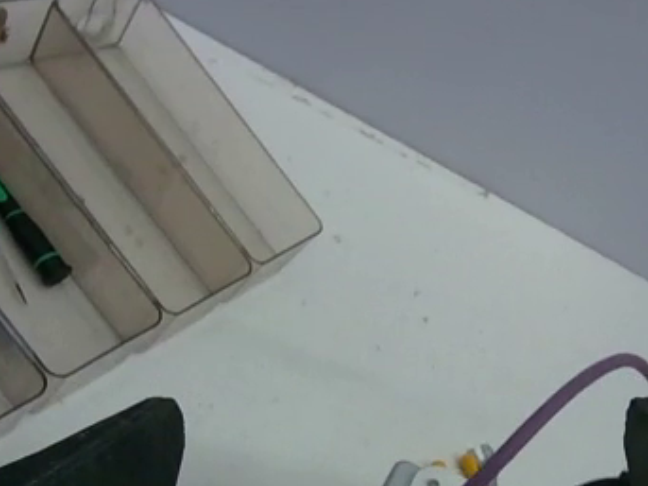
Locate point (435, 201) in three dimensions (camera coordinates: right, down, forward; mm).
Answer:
(114, -42, 755)

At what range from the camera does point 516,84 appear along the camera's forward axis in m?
0.713

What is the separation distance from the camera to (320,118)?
28.35 inches

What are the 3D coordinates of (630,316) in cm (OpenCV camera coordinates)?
(37.4, 8.8, 85.9)

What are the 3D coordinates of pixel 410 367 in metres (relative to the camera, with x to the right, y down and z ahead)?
(0.074, 0.106, 0.618)

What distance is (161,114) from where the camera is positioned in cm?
61.5

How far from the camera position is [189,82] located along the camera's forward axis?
59.3 cm

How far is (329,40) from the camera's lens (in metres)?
0.697

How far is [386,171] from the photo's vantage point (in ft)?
2.418

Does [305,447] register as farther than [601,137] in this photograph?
No

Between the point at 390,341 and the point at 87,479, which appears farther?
the point at 390,341

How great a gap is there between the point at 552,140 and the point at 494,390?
27.7 centimetres

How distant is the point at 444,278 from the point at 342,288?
0.127 m

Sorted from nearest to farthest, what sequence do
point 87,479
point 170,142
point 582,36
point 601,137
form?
point 87,479 < point 170,142 < point 582,36 < point 601,137

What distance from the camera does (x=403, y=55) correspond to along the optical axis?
0.702 m

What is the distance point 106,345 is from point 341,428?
17.7cm

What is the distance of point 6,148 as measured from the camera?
0.487 metres

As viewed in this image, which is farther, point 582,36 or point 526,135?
point 526,135

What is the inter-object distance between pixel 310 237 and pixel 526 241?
1.146ft

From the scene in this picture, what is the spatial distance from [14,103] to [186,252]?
150mm

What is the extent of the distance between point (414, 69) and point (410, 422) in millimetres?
333

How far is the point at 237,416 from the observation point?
1.668 ft

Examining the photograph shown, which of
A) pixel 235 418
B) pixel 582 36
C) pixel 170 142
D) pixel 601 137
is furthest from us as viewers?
pixel 601 137
